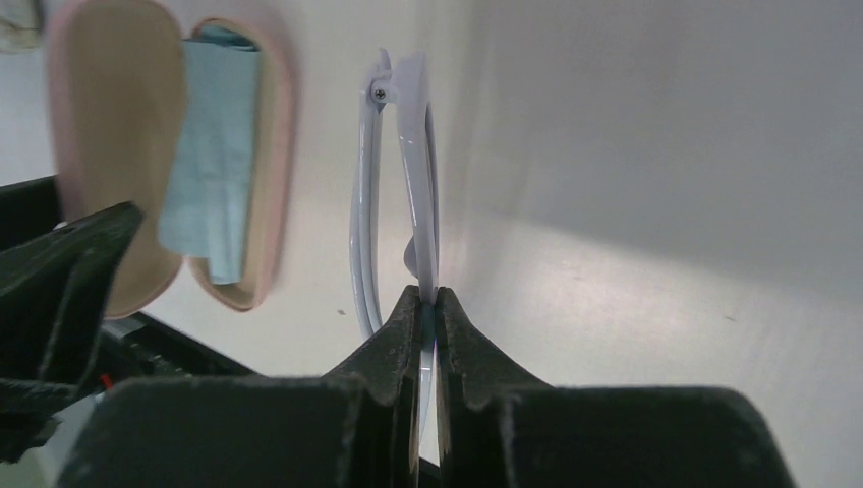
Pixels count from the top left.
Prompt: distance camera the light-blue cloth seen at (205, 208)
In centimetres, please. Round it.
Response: 24 centimetres

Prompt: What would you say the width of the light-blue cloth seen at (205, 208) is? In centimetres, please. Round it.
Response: 4 centimetres

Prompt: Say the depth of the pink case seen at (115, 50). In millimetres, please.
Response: 190 millimetres

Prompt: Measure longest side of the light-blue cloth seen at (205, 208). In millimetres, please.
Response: 127 millimetres

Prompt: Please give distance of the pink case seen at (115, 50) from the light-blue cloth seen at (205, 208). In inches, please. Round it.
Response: 3 inches

